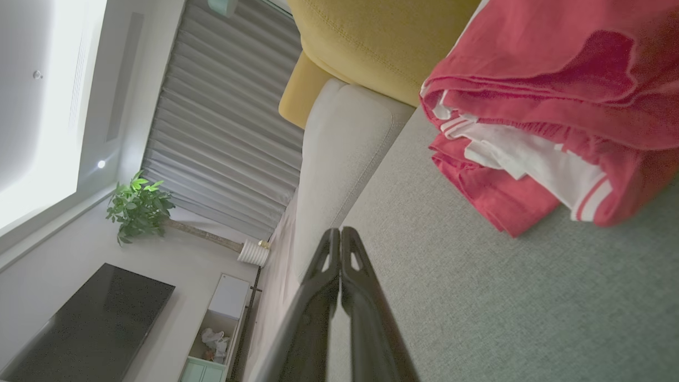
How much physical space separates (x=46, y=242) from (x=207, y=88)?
243.9 cm

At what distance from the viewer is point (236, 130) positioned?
3.817 meters

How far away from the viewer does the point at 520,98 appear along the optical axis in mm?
137

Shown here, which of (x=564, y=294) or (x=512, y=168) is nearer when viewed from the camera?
(x=564, y=294)

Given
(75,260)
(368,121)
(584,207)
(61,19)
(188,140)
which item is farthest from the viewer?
(188,140)

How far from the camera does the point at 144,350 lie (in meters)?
2.209

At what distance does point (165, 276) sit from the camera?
2.949 metres

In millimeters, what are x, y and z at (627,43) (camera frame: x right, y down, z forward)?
(111, -57, 104)

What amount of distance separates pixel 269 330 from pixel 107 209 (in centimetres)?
280.6

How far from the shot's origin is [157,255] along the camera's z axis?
3142 millimetres

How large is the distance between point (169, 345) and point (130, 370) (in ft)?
1.150

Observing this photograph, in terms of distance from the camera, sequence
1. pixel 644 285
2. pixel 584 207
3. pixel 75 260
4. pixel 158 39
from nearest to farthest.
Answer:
pixel 644 285 → pixel 584 207 → pixel 75 260 → pixel 158 39

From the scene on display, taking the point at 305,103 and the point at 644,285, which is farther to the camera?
the point at 305,103

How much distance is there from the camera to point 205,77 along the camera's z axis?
11.601 feet

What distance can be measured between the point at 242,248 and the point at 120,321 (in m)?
1.579

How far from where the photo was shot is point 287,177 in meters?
4.144

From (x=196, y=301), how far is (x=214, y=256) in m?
0.780

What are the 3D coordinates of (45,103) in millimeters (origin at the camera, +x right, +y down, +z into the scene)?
(-2632, -792, 2371)

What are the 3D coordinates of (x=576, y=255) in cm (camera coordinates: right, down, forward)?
(12.4, 3.3, 13.7)

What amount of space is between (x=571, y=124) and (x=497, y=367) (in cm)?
13.3

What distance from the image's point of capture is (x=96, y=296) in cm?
234.1

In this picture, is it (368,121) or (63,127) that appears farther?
(63,127)

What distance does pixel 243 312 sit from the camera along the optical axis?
8.809 ft
